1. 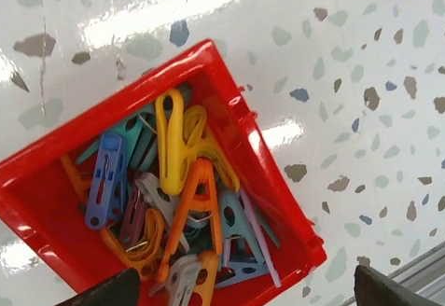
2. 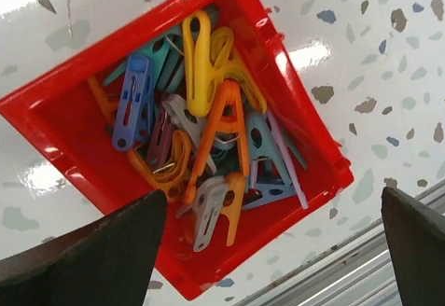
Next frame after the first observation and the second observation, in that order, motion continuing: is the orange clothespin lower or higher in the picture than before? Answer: Higher
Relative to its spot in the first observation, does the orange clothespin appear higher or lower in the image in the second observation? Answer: Higher
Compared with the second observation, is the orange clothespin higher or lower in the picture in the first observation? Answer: Lower
